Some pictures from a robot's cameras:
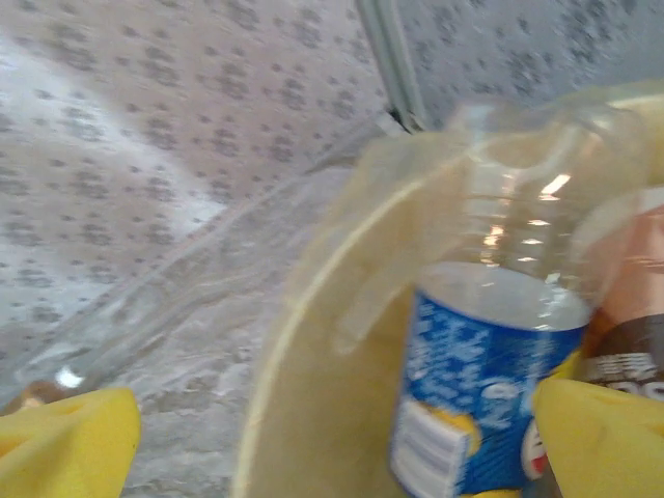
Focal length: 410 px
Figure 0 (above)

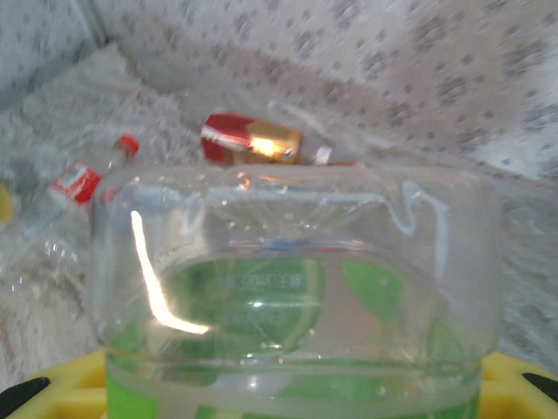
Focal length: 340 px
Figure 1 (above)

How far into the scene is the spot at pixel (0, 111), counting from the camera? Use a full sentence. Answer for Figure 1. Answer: The camera is separated from the spot at pixel (0, 111) by 23.2 inches.
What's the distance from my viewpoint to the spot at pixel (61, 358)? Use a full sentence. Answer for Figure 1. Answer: The spot at pixel (61, 358) is at a depth of 14.2 inches.
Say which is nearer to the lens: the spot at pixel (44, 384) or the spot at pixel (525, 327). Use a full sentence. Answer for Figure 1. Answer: Weighing the spot at pixel (44, 384) against the spot at pixel (525, 327) for camera distance, the nearer is the spot at pixel (44, 384).
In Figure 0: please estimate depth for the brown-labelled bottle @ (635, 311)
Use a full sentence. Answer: The distance between the lens and the brown-labelled bottle @ (635, 311) is 4.9 inches.
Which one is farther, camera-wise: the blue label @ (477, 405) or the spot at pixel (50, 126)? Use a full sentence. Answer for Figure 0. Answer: From the camera's viewpoint, the farther of the blue label @ (477, 405) and the spot at pixel (50, 126) is the spot at pixel (50, 126).
